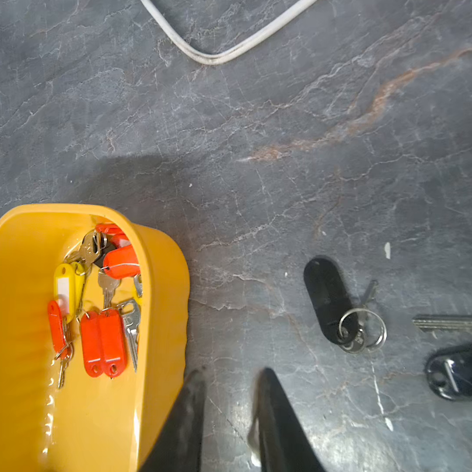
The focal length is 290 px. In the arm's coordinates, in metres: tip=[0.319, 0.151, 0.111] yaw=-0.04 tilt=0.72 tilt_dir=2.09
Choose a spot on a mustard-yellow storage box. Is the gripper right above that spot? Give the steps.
Mustard-yellow storage box: at (11, 357)
Where the gripper would land: (300, 313)
Gap right in the image: about -0.225 m
Gap up in the image: about -0.045 m
Image right, in the arm's axes = (cos(yaw), sin(yaw)) = (cos(-0.04), sin(-0.04)) = (0.999, -0.040)
Image up, in the arm's axes = (-sin(yaw), cos(yaw)) = (0.040, 0.999)
Move = gap right * image right + gap up * image up = -0.225 * (0.999, -0.040) + (-0.045) * (0.040, 0.999) = (-0.227, -0.036) m
Goal = tip + move = (0.319, 0.151) + (-0.227, -0.036) = (0.092, 0.115) m
Length of the move = sqrt((-0.227)^2 + (-0.036)^2) = 0.230 m
Lined up (within 0.02 m)? 0.230 >= 0.02, so no
